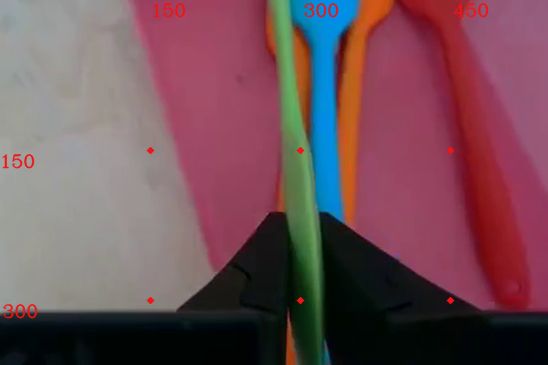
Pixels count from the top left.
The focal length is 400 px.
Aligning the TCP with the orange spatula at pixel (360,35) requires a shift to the right.
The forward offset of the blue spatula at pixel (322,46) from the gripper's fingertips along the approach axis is 10 centimeters.
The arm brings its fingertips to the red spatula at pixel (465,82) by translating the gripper 10 centimeters to the right, 2 centimeters up and 12 centimeters forward.
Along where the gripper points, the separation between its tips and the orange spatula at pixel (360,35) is 12 centimeters.
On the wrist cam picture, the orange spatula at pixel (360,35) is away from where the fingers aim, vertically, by 4 centimeters up.
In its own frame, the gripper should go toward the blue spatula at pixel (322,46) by 2 centimeters to the right and 4 centimeters up.
